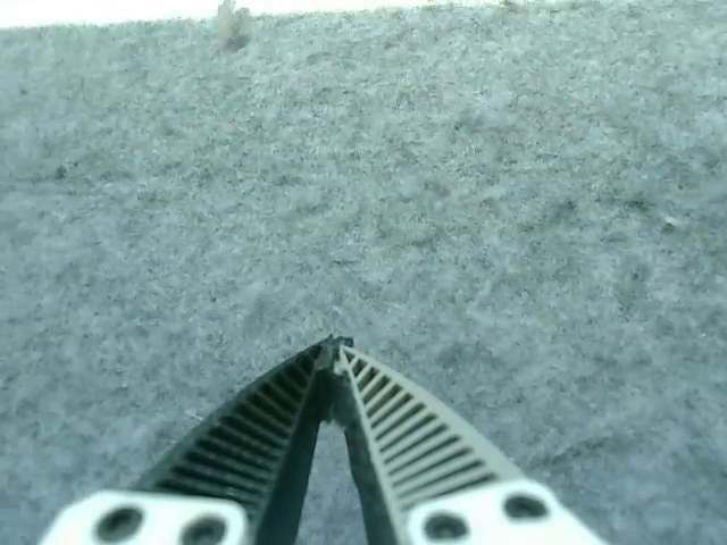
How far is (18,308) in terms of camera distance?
0.184m

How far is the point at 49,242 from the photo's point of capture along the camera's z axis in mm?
194

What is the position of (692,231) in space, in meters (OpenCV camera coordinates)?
(0.110, -0.013, 0.172)

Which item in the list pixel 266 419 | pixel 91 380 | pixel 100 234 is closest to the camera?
pixel 266 419

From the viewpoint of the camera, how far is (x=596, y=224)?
0.577 ft

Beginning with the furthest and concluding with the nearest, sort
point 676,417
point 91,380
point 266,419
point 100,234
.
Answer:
point 100,234 → point 91,380 → point 676,417 → point 266,419

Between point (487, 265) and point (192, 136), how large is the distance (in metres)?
0.127

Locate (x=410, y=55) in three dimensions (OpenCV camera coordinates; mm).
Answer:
(20, -89, 213)

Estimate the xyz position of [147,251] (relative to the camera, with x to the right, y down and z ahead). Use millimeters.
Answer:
(-79, -7, 188)

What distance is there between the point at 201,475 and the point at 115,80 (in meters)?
0.198

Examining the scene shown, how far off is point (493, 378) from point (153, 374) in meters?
0.110

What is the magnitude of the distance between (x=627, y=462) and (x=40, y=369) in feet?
0.617

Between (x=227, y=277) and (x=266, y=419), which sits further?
(x=227, y=277)

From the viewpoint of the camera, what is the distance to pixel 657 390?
0.504 ft

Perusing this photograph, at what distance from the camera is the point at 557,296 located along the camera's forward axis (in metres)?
0.167

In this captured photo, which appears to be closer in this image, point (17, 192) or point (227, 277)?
point (227, 277)

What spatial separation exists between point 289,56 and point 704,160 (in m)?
0.165

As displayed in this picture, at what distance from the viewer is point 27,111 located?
22.0 cm

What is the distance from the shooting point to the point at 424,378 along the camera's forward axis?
0.161m

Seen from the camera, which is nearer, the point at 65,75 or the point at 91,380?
the point at 91,380

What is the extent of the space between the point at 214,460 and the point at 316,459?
7.2 cm

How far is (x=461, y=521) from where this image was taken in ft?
0.237

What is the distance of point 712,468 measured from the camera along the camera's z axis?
5.66 inches
